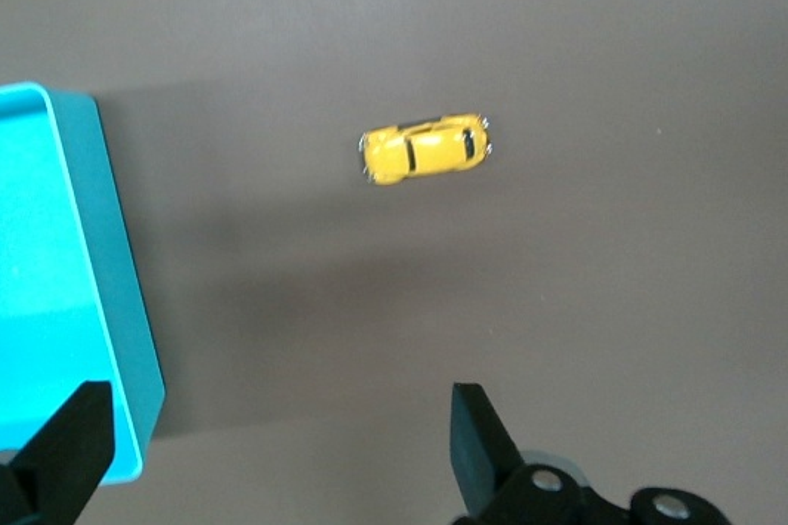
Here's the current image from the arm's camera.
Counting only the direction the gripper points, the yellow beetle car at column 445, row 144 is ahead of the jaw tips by 12.4 in.
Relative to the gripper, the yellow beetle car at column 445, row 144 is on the right.
